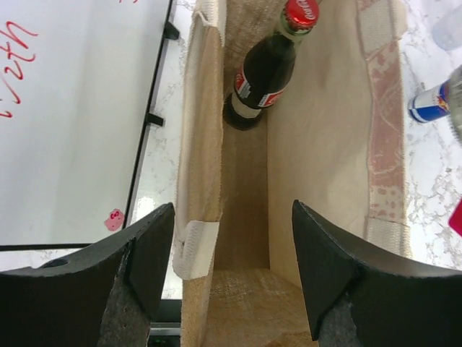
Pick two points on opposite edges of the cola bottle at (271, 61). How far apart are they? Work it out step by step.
True size ≈ 4.8 cm
Edge pixels: (249, 50), (291, 72)
Size in the image = sqrt((291 - 249)^2 + (72 - 50)^2) = 47 px
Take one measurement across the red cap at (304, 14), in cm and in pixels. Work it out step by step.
True size ≈ 2.5 cm
Edge pixels: (285, 14), (318, 14)
Size in the image = 318 - 285 = 33 px
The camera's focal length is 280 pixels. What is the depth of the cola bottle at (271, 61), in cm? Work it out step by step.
Distance from the camera = focal length * true size / size in the image = 280 * 4.8 / 47 = 28.6 cm
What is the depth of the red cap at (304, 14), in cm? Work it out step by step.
Distance from the camera = focal length * true size / size in the image = 280 * 2.5 / 33 = 21.2 cm
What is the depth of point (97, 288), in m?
0.068
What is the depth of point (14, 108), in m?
0.263
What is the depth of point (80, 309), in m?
0.061
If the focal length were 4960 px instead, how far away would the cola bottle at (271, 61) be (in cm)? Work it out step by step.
Distance from the camera = focal length * true size / size in the image = 4960 * 4.8 / 47 = 506.6 cm
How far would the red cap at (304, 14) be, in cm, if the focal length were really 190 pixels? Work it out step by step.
Distance from the camera = focal length * true size / size in the image = 190 * 2.5 / 33 = 14.4 cm
